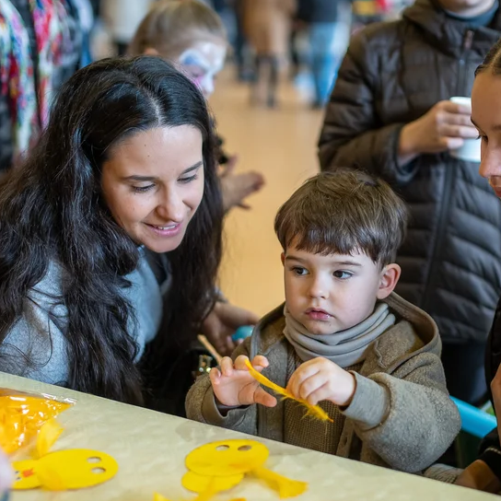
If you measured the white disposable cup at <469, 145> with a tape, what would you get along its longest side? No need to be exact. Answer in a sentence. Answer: It comes to about 0.1 m.
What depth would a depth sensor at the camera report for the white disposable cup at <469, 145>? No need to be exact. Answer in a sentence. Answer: The white disposable cup at <469, 145> sits about 1.6 m away.
